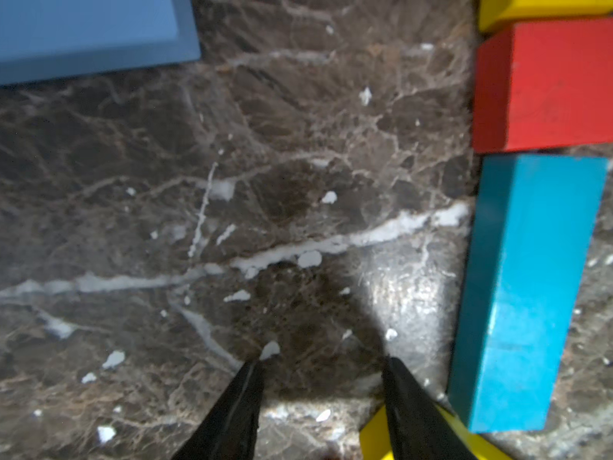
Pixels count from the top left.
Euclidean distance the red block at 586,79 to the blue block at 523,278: 52 millimeters
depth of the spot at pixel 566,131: 65 millimeters
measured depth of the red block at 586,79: 62 millimeters
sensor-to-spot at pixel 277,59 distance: 74 millimeters
